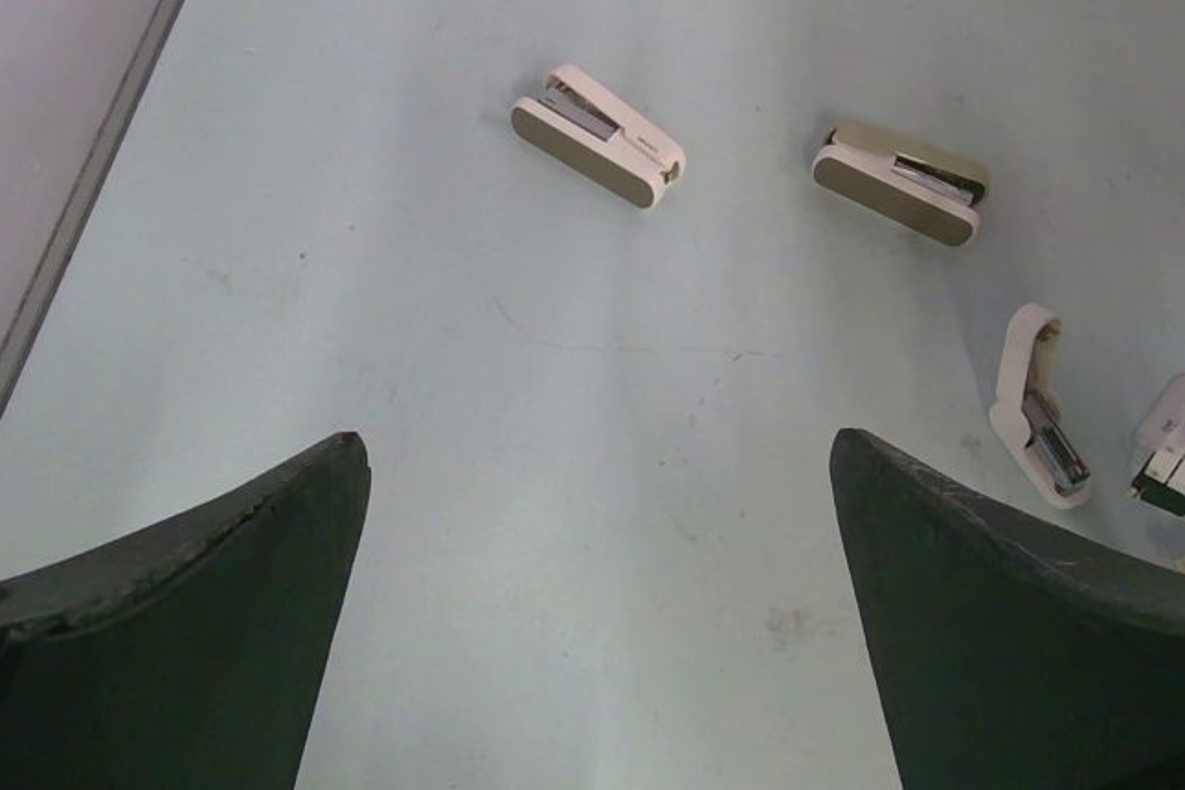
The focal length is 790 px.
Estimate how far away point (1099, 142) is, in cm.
54.4
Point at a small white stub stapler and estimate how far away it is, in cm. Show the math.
Pixel: (575, 120)
Endpoints: (576, 169), (625, 104)
Span in the image = √((625 − 576)² + (169 − 104)²) = 81 px
Real span ≈ 4.8 cm
Distance from the camera = focal length × real span / span in the image = 790 × 4.8 / 81 = 46.8 cm
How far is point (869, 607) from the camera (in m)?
0.13
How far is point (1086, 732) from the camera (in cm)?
7.0
